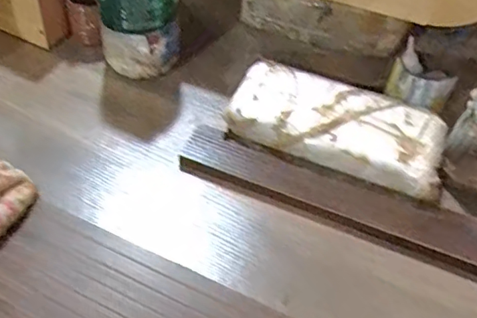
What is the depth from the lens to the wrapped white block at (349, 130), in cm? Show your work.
Edge pixels: (235, 90), (440, 160)
Actual size parallel to the image plane ≈ 25.1 cm
Apparent size = √((440 − 235)² + (160 − 90)²) = 217 px
Focal length ≈ 520 px
Depth = focal length × actual size / apparent size = 520 × 25.1 / 217 = 60.1 cm
